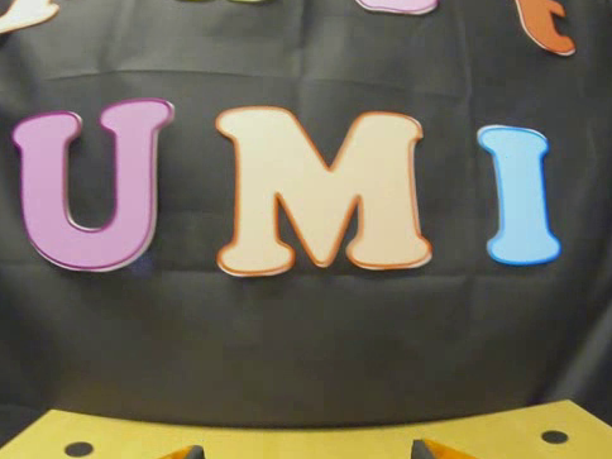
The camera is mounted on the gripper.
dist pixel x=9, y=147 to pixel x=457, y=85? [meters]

0.827 metres

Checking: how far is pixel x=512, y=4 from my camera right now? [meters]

0.713 metres

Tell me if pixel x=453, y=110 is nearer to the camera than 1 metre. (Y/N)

Y

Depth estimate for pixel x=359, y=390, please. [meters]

0.652 metres

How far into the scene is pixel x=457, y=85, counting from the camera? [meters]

0.685 metres

